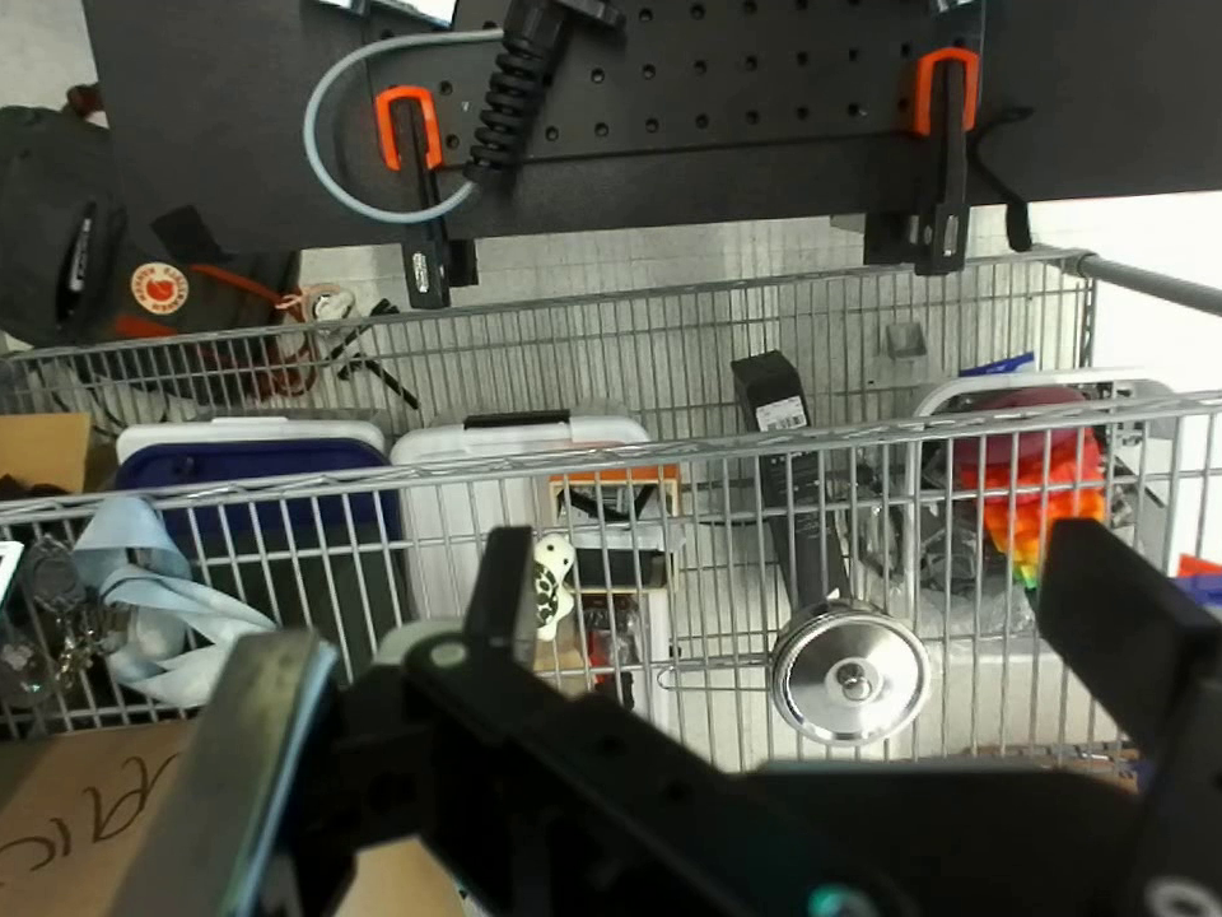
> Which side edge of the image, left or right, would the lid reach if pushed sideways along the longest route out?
Left.
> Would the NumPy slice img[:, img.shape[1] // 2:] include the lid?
Yes.
